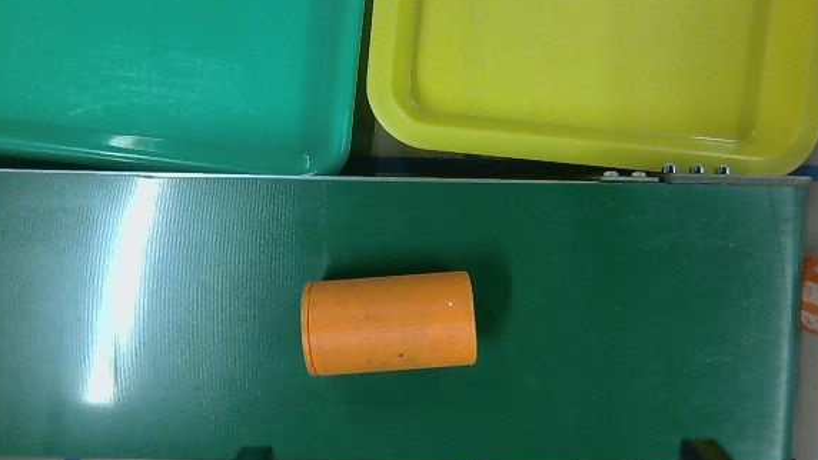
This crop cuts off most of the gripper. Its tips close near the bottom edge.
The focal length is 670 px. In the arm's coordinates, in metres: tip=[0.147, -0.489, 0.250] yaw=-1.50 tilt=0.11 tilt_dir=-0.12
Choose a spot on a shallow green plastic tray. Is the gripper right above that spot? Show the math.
Shallow green plastic tray: pixel (158, 22)
Going straight down, the gripper lands at: (443, 341)
Gap right in the picture ≈ -0.163 m
Gap up in the picture ≈ 0.180 m
Picture right, in the arm's axes = (cos(yaw), sin(yaw)) = (cos(-1.50), sin(-1.50)) = (0.071, -0.997)
Picture up, in the arm's axes = (-sin(yaw), cos(yaw)) = (0.997, 0.071)
Move = gap right * picture right + gap up * picture up = -0.163 * (0.071, -0.997) + 0.180 * (0.997, 0.071) = (0.168, 0.175) m
New position = tip + move = (0.147, -0.489) + (0.168, 0.175) = (0.315, -0.314) m
Length of the move = sqrt(0.168^2 + 0.175^2) = 0.243 m
Lined up (within 0.02 m)? 0.243 >= 0.02, so no
